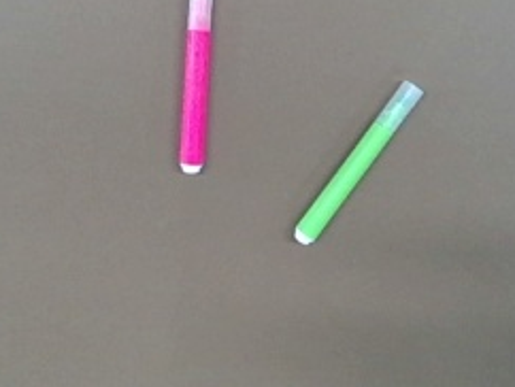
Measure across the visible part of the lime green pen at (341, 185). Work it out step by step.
Physical size ≈ 13.4 cm
Edge pixels: (299, 242), (416, 85)
Size in the image = sqrt((416 - 299)^2 + (242 - 85)^2) = 196 px
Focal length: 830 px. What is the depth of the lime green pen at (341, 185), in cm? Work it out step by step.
Distance from the camera = focal length * physical size / size in the image = 830 * 13.4 / 196 = 56.7 cm
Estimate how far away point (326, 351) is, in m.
0.59
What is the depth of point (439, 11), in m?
0.56
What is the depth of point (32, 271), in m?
0.59
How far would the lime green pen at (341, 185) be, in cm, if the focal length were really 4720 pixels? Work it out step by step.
Distance from the camera = focal length * physical size / size in the image = 4720 * 13.4 / 196 = 322.7 cm
